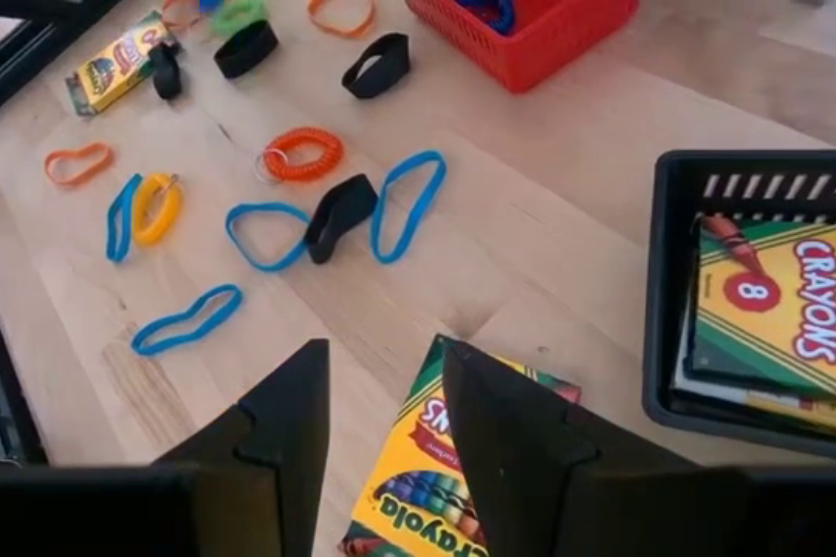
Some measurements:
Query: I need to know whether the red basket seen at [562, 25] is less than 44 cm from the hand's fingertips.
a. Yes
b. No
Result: a. Yes
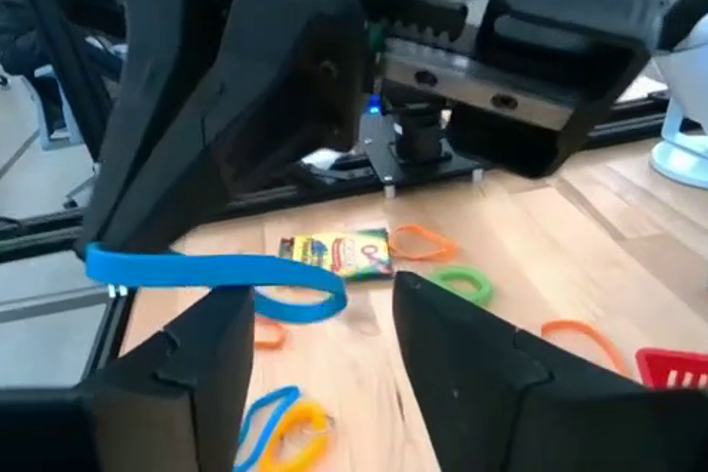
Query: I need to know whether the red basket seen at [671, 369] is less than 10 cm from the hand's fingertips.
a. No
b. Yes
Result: a. No
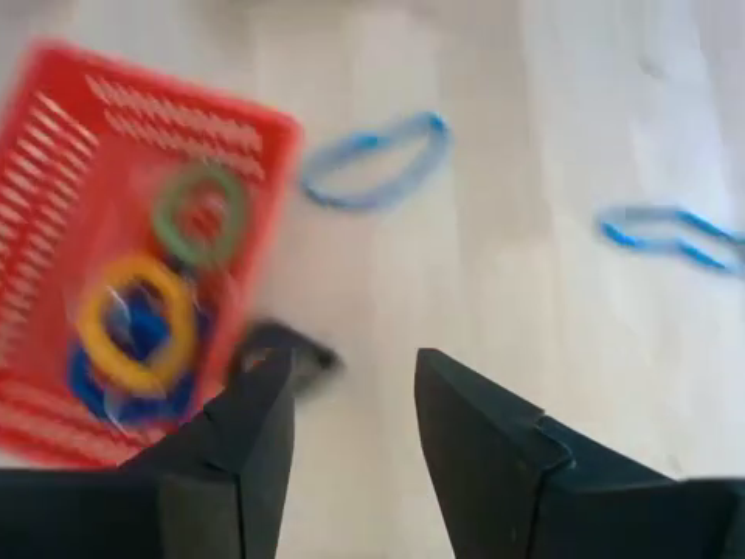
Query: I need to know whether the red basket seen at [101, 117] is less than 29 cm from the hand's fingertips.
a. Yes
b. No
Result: a. Yes
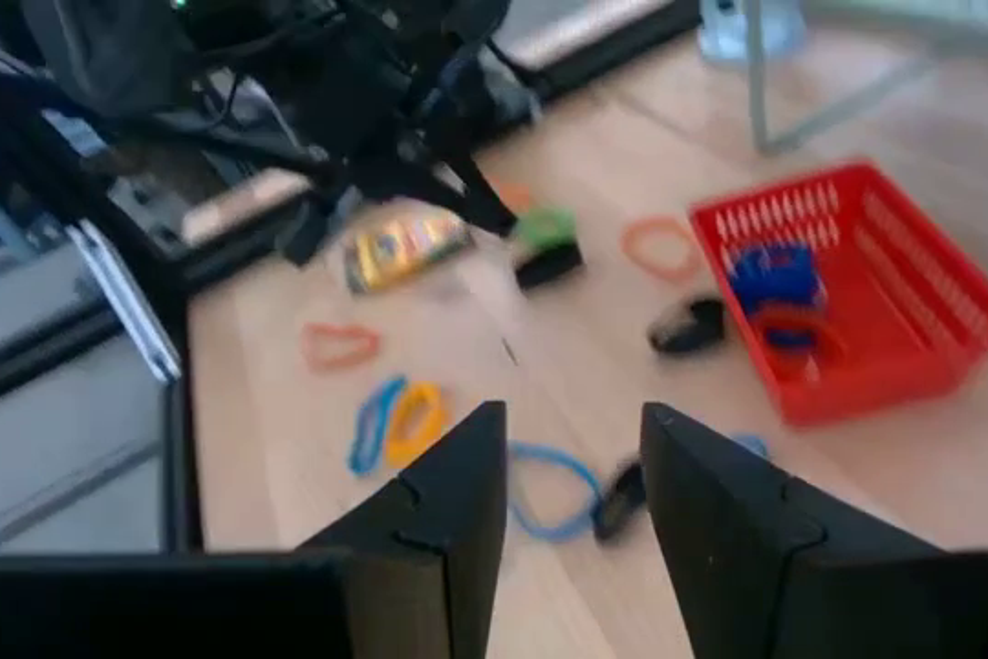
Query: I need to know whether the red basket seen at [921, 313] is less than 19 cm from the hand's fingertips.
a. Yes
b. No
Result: b. No
